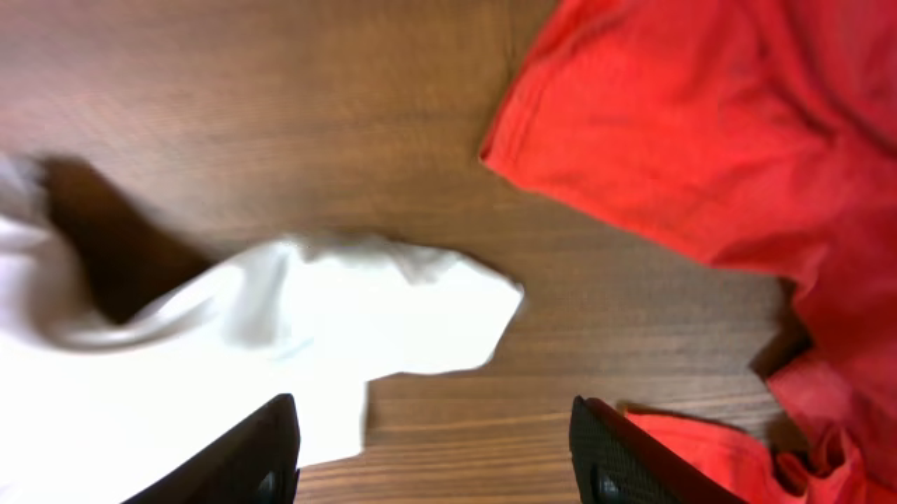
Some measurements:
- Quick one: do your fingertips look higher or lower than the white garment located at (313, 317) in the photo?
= lower
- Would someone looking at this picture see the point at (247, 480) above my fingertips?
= no
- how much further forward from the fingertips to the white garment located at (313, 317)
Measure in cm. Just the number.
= 13.2
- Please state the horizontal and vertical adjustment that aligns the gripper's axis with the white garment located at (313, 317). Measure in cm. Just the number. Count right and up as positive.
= [-7.0, -6.1]
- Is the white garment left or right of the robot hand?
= left
